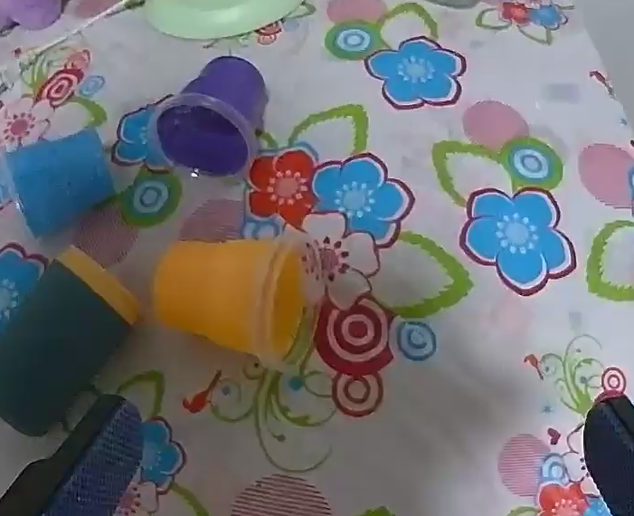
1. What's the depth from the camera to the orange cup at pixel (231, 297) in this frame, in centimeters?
28.8
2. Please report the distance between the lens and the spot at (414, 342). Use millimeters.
333
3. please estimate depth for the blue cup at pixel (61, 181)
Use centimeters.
35.1
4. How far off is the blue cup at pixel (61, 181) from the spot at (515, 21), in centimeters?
42.9
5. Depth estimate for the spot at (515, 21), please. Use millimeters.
484
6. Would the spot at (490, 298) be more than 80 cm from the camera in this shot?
nope
